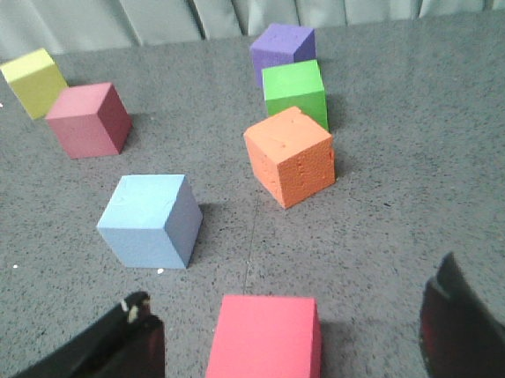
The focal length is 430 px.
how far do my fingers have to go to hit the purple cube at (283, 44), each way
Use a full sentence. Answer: Measured from the fingertips in the gripper frame, the purple cube at (283, 44) lies 2mm left, 64mm up and 442mm forward.
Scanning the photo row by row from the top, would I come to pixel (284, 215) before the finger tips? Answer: Yes.
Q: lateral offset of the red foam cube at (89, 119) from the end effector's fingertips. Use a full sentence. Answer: Measured left/right from the fingertips, the red foam cube at (89, 119) sits 210mm left.
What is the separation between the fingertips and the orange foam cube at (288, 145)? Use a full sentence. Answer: The orange foam cube at (288, 145) sits 280mm from the gripper's fingertips.
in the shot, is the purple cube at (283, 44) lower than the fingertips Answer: No.
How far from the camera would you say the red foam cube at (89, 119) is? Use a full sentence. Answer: From the lens, the red foam cube at (89, 119) is about 471mm away.
